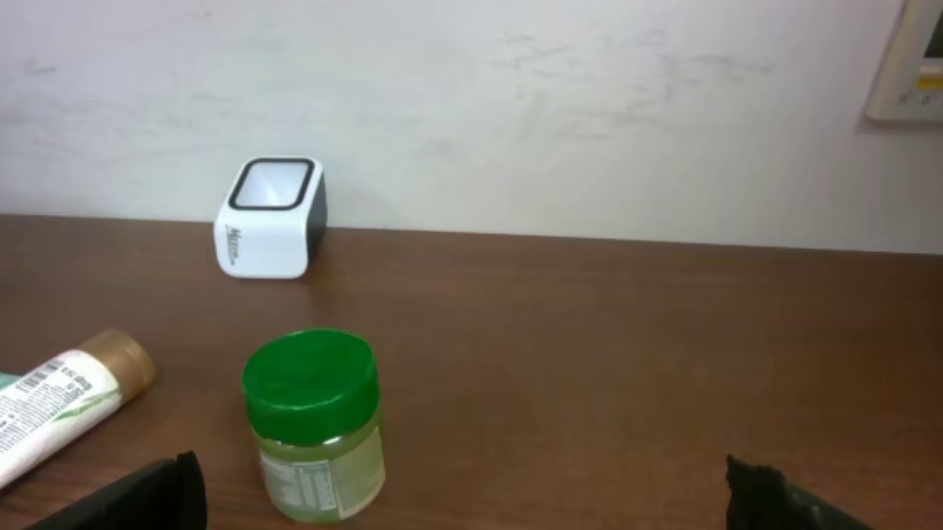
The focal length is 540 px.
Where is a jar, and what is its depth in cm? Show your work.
Pixel: (311, 381)
Endpoints: (300, 331), (337, 520)
Apparent size = sqrt((337 - 300)^2 + (520 - 331)^2) = 193 px
Actual size ≈ 10.1 cm
Depth = focal length * actual size / apparent size = 540 * 10.1 / 193 = 28.3 cm
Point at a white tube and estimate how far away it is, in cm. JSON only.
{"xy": [14, 429], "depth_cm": 29.7}
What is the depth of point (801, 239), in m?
0.595
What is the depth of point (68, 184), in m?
0.664
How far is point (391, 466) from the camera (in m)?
0.322
